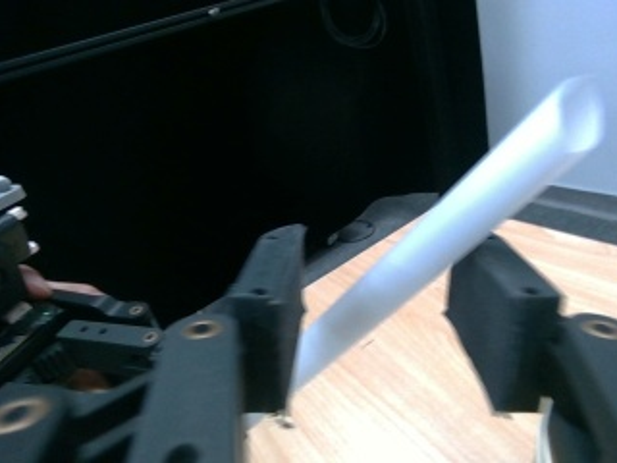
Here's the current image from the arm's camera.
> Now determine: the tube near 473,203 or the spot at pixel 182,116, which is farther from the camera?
the spot at pixel 182,116
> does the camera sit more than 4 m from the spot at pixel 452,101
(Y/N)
N
